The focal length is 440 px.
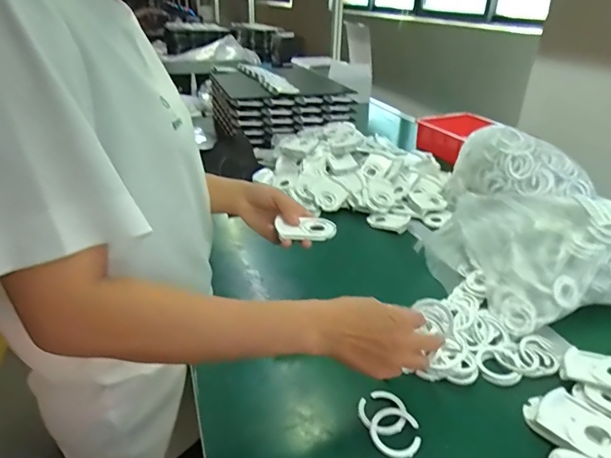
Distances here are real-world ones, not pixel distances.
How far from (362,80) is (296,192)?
3.926 ft

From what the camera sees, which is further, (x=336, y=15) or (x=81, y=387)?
(x=336, y=15)

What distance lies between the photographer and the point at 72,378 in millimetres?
479

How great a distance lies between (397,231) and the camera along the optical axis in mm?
884

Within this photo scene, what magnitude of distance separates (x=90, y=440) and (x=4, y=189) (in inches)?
14.04

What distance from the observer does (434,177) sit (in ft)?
3.358

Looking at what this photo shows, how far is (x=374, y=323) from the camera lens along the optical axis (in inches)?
16.04

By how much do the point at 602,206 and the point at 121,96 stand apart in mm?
679

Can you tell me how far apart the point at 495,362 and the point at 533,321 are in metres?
0.092

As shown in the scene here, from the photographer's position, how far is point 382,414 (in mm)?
478

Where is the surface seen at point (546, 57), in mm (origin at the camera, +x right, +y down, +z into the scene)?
(824, -586, 1496)

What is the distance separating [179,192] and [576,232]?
1.898ft

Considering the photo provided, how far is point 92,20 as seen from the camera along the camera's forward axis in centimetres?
39.4

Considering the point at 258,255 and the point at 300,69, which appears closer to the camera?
the point at 258,255

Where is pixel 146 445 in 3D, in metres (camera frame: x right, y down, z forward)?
(-0.198, 0.269, 0.542)

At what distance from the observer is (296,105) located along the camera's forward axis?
4.247ft

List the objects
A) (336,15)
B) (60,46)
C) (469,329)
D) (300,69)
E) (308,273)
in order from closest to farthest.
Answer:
(60,46), (469,329), (308,273), (300,69), (336,15)

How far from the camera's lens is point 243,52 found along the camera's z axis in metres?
2.638

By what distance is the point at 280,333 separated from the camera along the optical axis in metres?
0.402

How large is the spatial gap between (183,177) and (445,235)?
1.498 ft

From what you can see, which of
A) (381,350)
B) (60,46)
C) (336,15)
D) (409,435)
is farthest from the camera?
(336,15)

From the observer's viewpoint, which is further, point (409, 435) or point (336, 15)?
point (336, 15)

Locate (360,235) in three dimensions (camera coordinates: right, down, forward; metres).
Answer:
(0.117, 0.015, 0.926)
